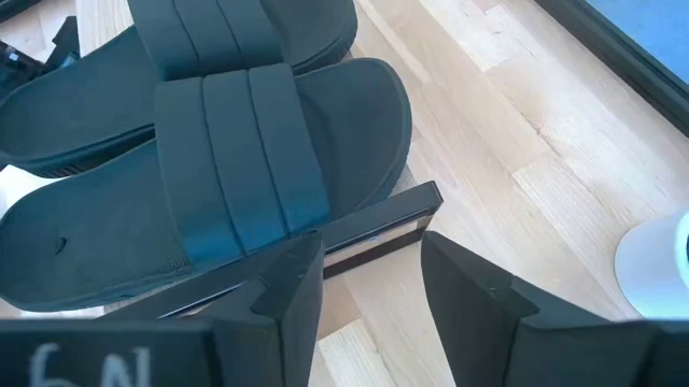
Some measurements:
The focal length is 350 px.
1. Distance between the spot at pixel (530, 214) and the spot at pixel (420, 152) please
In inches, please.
Approx. 4.7 in.
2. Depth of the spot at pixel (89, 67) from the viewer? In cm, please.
Approx. 23.8 cm.
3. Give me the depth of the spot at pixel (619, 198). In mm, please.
Approx. 315 mm.
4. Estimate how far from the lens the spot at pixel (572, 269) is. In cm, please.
Approx. 30.2 cm.
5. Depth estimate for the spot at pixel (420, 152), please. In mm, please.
Approx. 362 mm.
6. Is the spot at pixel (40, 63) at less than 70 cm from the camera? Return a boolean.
True
